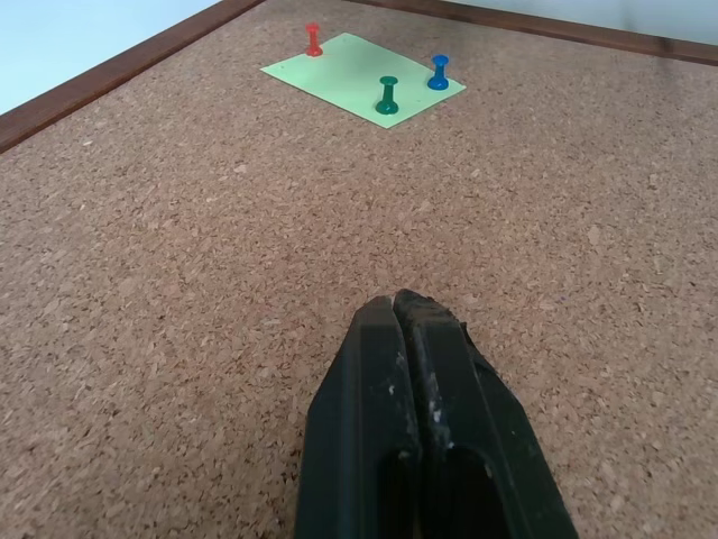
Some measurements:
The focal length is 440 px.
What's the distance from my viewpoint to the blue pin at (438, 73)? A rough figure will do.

18 cm

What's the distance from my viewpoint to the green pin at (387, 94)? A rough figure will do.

17 cm

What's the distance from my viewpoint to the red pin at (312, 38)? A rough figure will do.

20 cm

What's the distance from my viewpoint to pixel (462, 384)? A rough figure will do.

6 cm

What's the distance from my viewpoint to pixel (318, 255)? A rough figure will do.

12 cm

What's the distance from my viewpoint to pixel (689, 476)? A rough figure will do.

8 cm

